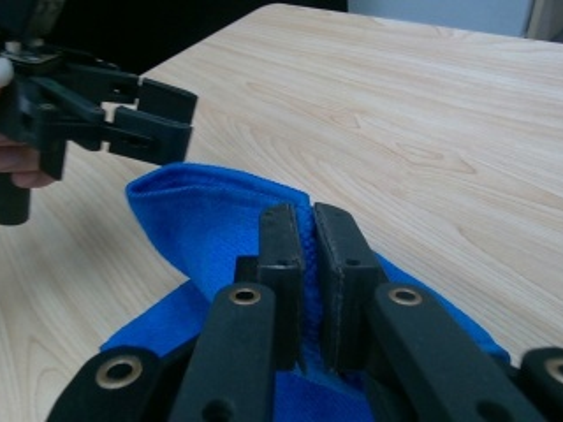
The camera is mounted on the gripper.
The estimated depth of pixel <477, 90> from the camera is thirty-two centimetres.
The camera's distance to pixel <491, 320> comes out to nineteen centimetres.
For pixel <333, 58> versus pixel <20, 240>, the deeper object is pixel <333, 58>.
